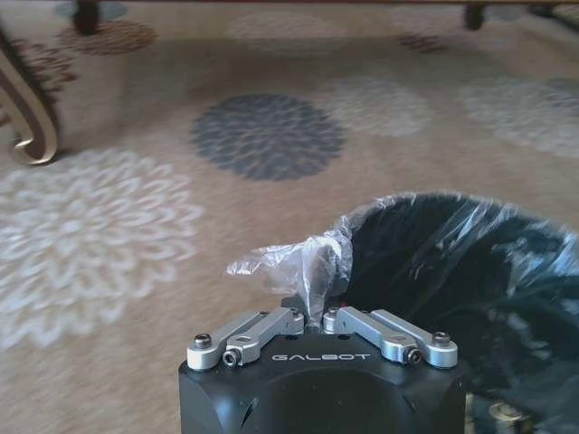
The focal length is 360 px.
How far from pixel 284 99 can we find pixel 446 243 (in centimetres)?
85.2

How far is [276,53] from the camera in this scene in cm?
119.8

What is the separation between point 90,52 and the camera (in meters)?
1.09

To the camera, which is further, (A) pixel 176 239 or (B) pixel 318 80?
(B) pixel 318 80

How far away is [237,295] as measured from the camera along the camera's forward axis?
56.8cm

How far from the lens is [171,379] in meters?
0.47

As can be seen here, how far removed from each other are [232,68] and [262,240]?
27.30 inches

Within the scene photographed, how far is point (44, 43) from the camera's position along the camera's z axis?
1.10 metres

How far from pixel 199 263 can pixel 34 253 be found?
27.3cm

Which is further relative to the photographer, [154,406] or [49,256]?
[49,256]

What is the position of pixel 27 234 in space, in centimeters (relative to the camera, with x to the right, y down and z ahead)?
(-45.7, 2.2, 61.3)

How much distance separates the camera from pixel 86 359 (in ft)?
1.58

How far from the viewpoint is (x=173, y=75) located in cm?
103.7

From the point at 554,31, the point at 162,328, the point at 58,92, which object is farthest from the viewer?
the point at 554,31

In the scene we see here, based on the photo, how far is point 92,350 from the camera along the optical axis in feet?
1.61

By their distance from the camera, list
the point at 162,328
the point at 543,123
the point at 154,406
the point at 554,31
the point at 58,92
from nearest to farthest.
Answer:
the point at 154,406 → the point at 162,328 → the point at 58,92 → the point at 543,123 → the point at 554,31

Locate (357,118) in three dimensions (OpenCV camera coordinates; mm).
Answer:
(178, -277, 956)

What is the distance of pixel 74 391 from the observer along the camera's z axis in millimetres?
455

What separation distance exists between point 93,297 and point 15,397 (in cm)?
15.1

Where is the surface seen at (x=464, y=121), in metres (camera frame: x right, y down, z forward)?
(0.485, -0.282, 0.995)

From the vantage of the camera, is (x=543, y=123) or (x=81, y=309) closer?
(x=81, y=309)

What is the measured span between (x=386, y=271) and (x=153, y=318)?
0.41 m

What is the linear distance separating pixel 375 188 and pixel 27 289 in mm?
654
